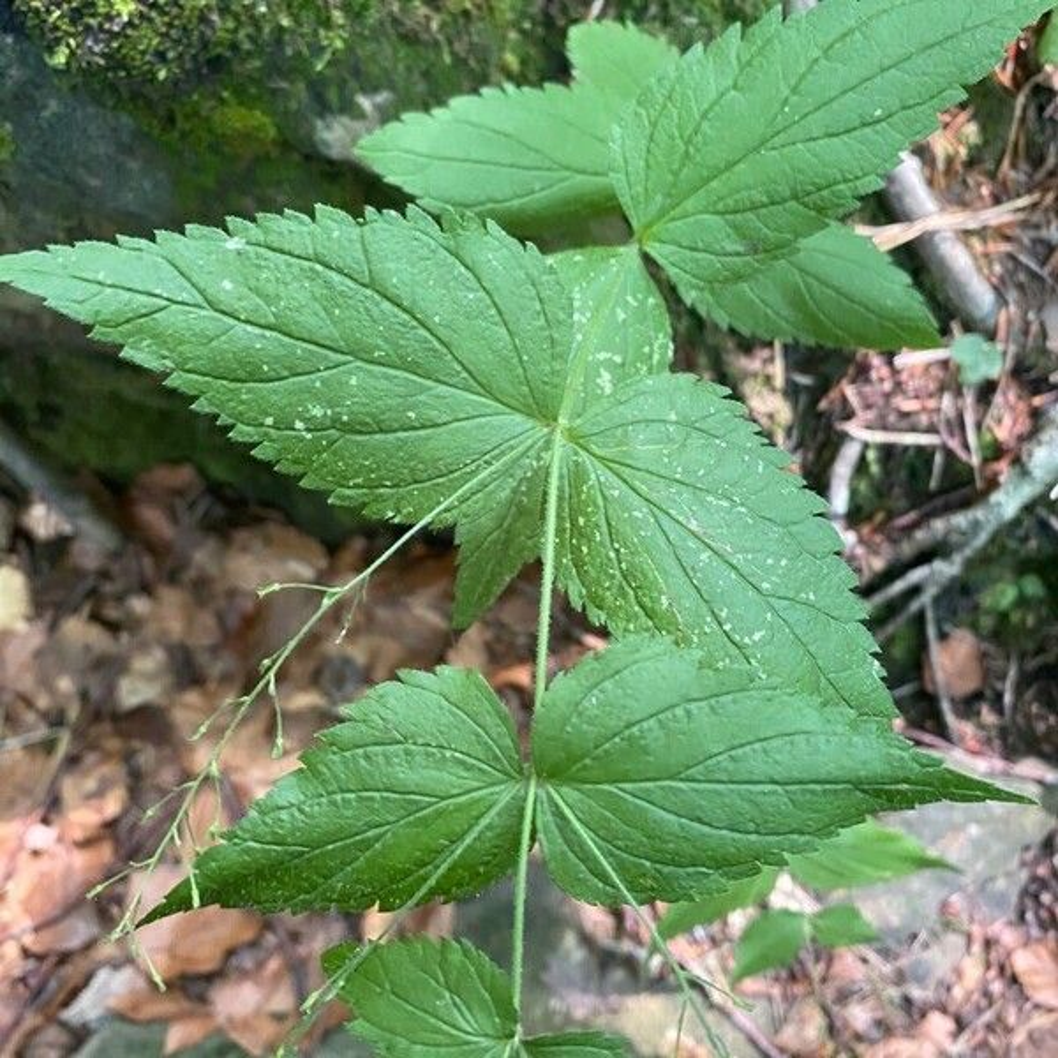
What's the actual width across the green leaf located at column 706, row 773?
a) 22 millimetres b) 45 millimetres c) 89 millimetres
b)
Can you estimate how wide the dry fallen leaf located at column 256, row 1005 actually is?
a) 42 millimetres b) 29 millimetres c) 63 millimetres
b)
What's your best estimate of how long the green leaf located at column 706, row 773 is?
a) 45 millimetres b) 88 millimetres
b)
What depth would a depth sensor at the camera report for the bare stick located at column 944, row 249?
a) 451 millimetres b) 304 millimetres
a)
